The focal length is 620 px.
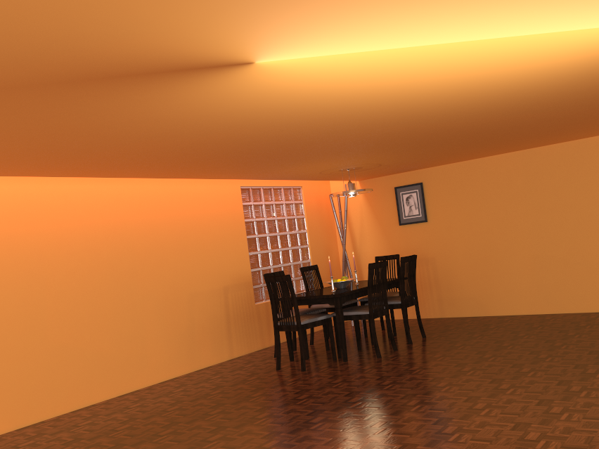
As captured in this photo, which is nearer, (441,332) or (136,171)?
(136,171)

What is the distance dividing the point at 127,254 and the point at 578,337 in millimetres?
3787

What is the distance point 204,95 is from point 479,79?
131 centimetres

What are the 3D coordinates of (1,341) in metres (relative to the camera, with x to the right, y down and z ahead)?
(-2.07, 0.81, 4.40)

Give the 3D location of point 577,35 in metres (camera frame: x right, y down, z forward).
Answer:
(1.10, -0.75, 2.44)

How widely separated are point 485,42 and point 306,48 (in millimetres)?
719

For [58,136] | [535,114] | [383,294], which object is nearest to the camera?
[58,136]

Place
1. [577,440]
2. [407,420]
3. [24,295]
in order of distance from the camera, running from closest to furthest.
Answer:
1. [577,440]
2. [407,420]
3. [24,295]

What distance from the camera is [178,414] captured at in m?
4.19

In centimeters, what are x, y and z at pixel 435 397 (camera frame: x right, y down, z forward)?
(83, 106, 376)

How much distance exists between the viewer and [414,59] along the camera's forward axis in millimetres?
2511

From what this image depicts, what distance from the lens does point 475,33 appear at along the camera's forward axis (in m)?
2.26

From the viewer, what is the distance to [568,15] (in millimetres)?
2187

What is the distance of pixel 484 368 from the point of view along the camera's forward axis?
434 centimetres

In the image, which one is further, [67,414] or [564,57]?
[67,414]

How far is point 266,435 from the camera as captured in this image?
3.46 meters

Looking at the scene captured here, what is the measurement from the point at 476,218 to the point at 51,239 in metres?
4.28

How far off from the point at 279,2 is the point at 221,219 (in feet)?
15.0

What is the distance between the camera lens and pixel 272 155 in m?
4.65

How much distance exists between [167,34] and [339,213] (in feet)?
18.9

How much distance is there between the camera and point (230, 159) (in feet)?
15.0

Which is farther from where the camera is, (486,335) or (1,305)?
(486,335)

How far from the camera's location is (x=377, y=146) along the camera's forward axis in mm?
4850
